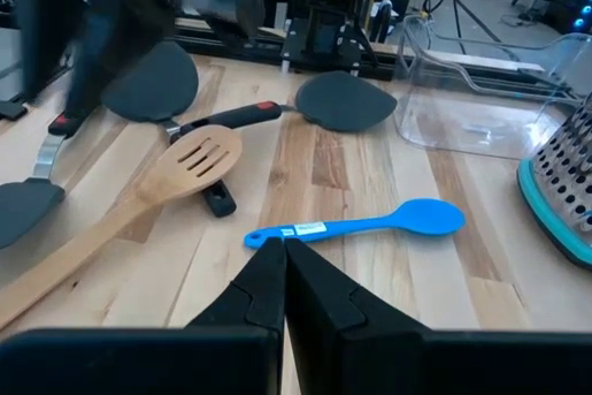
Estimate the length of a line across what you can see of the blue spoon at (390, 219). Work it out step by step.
Real size: about 18.5 cm
Edge pixels: (262, 228), (463, 214)
Size in pixels = sqrt((463 - 262)^2 + (228 - 214)^2) = 201 px
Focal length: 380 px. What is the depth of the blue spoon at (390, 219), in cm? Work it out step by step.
Depth = focal length * real size / size in pixels = 380 * 18.5 / 201 = 35.0 cm
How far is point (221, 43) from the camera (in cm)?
61.0
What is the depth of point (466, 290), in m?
0.292
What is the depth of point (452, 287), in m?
0.294
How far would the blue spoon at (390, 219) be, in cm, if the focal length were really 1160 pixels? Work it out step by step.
Depth = focal length * real size / size in pixels = 1160 * 18.5 / 201 = 106.8 cm
